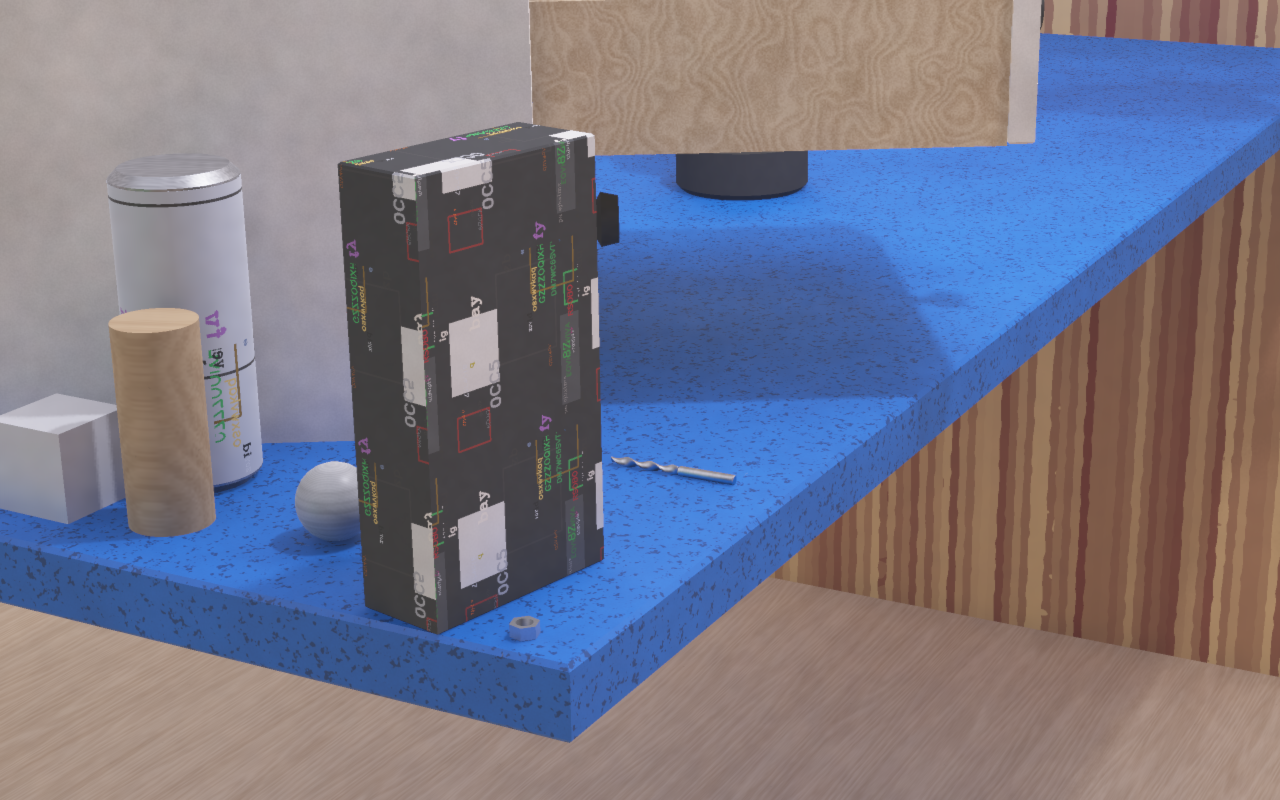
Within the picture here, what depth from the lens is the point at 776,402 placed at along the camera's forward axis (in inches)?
38.52

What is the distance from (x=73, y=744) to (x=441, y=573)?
1.332 metres

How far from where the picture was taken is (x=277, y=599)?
2.547 feet

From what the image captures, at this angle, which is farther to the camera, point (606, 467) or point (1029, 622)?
point (1029, 622)

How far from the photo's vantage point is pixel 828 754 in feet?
6.304

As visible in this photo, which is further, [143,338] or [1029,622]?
[1029,622]

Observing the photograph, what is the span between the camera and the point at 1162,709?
199.5 cm

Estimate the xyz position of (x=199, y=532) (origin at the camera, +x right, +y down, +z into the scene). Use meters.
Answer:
(-0.174, 0.052, 0.838)

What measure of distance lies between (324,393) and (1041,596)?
135.5 cm

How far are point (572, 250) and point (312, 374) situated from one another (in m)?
0.213

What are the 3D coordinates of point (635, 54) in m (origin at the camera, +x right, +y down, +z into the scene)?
(-0.002, -0.149, 0.916)

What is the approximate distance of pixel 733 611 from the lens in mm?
2221

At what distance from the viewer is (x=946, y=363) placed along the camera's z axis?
1.030m

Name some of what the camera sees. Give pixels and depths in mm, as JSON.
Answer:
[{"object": "cube", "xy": [60, 458], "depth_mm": 840}, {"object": "nut", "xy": [524, 628], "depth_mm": 736}]

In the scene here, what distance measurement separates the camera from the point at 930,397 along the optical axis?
3.278 feet

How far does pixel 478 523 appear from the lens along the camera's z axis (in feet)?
2.451

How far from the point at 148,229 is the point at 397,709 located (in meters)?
1.237

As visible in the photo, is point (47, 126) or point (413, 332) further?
point (47, 126)
